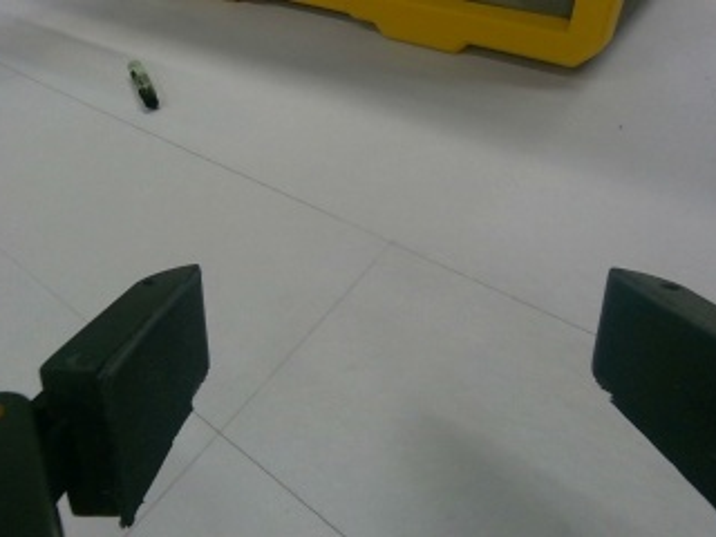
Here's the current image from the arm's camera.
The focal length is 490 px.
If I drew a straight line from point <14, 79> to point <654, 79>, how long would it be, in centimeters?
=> Close to 38.8 centimeters.
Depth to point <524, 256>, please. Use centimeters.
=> Somewhere near 18.3 centimeters.
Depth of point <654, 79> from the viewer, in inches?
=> 9.8 inches from the camera.
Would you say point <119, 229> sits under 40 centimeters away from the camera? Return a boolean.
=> true
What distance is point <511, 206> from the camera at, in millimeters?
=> 200 millimeters.
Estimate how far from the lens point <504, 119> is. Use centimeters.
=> Looks like 23.8 centimeters.
